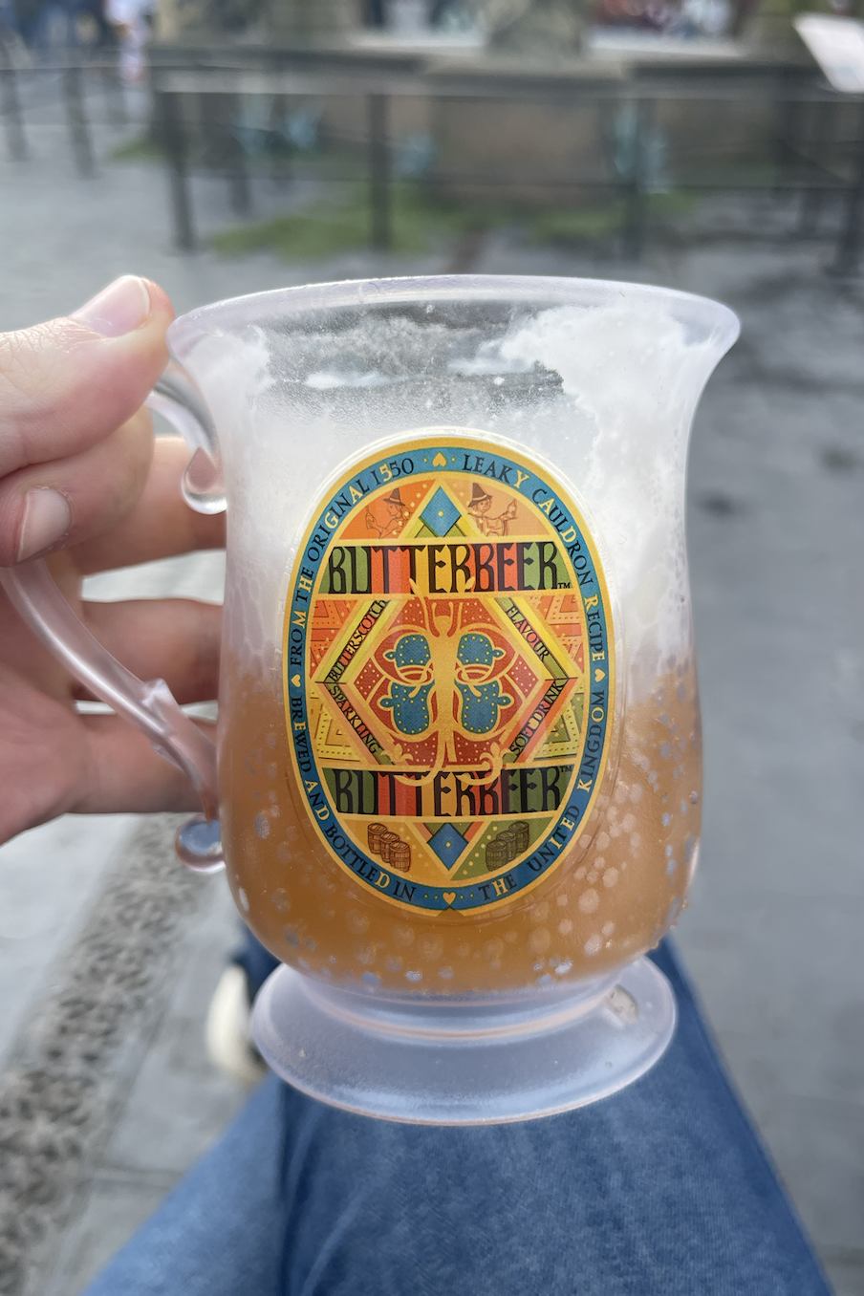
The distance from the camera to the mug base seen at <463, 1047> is 31.6 cm.
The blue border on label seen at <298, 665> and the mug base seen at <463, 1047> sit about 7.8 cm from each other.
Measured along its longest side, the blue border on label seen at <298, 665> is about 7.8 cm.
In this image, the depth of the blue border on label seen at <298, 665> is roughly 29.6 cm.
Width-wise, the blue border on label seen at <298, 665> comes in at 5.5 cm.
